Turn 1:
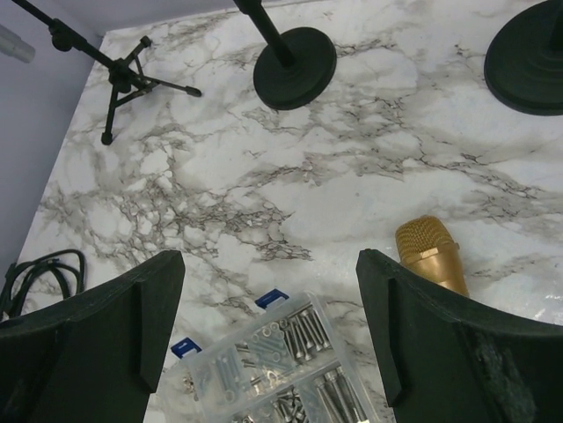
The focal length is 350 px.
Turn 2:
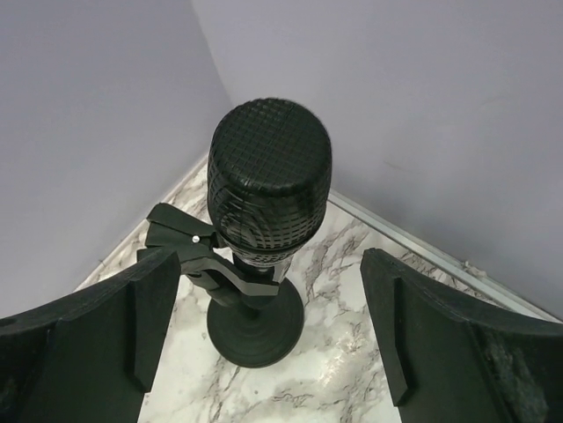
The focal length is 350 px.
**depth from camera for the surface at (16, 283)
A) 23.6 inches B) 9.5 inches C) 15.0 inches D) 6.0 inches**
C)

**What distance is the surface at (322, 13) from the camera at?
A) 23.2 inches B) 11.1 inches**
B)

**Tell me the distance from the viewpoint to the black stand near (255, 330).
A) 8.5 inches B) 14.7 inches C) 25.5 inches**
B)

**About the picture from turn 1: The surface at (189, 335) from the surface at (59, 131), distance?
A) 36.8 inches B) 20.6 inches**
B)

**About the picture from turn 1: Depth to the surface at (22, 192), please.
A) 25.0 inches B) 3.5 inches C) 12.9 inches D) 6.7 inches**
A)

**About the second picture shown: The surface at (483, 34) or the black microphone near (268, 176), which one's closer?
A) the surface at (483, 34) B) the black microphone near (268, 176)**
B)

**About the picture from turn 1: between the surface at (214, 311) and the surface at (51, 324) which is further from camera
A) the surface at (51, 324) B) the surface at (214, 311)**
B)

